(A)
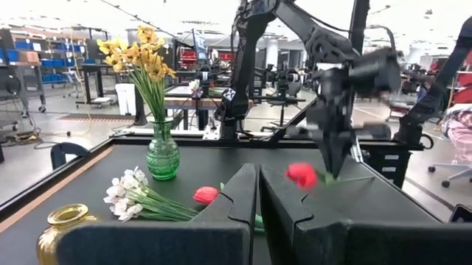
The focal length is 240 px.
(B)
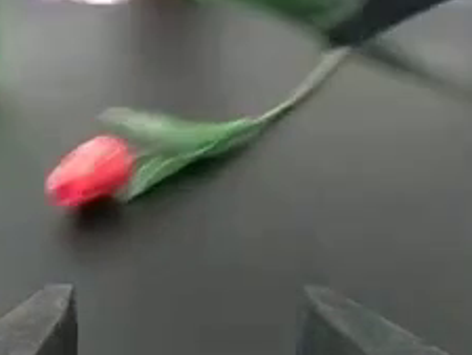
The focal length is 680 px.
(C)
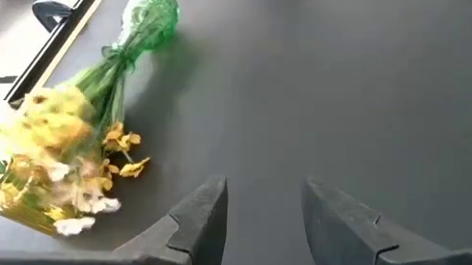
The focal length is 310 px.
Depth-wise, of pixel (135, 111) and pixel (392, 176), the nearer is pixel (392, 176).
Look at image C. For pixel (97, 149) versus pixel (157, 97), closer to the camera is pixel (97, 149).
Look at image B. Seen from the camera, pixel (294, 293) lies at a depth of 0.34 metres.
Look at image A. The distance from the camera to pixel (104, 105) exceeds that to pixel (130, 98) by 0.73 metres.
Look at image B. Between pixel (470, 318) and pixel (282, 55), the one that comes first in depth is pixel (470, 318).
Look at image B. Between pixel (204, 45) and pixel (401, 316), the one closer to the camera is pixel (401, 316).
